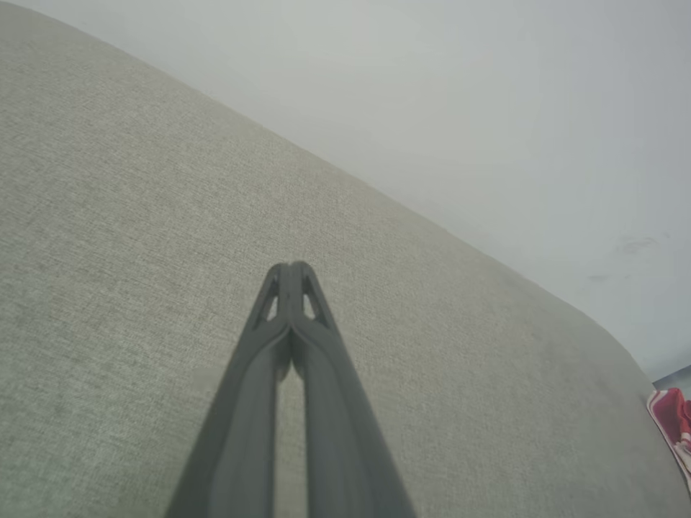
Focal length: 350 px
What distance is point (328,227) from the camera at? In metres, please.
0.330

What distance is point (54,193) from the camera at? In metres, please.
0.190

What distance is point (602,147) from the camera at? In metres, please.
0.644

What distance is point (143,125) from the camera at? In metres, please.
0.281

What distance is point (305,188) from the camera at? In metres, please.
0.361

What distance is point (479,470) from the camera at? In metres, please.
0.246

